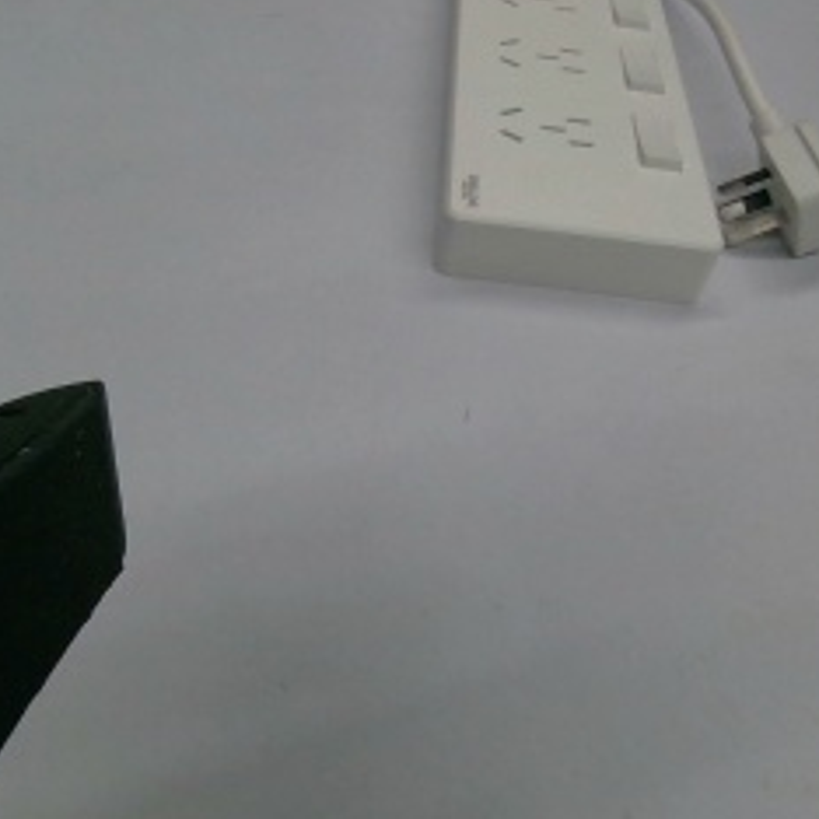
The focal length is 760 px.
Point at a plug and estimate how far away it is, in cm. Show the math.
Location: (785, 197)
Edge pixels: (784, 127), (784, 236)
Size in pixels = 236 − 127 = 109 px
Physical size ≈ 3.6 cm
Distance from the camera = focal length × physical size / size in pixels = 760 × 3.6 / 109 = 25.1 cm
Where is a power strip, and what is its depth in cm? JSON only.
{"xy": [579, 208], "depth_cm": 23.1}
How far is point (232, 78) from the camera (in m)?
0.291
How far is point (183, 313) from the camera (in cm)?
22.2
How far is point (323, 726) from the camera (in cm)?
16.3
